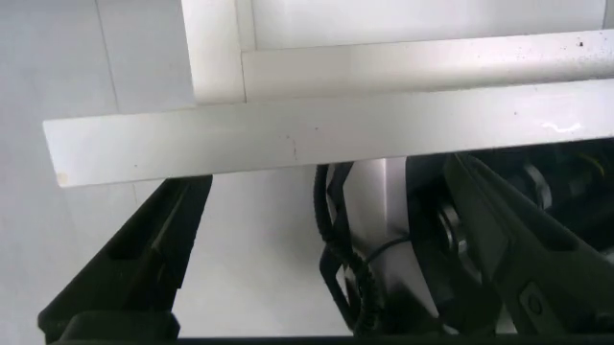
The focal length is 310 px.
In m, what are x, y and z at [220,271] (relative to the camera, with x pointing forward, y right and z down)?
(0.678, -0.188, 0.208)

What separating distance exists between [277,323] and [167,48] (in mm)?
622

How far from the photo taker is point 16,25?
0.514 m

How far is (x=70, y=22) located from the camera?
52.3 cm

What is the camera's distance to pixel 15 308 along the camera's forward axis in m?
0.645

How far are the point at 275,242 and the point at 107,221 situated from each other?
0.339 meters

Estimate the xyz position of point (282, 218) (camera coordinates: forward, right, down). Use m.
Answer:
(0.648, -0.050, 0.087)

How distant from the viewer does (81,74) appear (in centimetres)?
54.5

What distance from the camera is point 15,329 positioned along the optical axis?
2.157 feet

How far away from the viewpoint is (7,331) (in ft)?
2.154

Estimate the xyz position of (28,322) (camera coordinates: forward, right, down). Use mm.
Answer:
(656, -592, 312)

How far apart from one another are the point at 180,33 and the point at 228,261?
458 mm

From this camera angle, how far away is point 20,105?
0.546 meters

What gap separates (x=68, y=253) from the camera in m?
0.627

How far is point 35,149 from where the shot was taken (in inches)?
22.31

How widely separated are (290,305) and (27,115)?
631 mm

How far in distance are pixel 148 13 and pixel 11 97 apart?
28.2 cm

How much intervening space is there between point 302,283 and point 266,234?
141mm
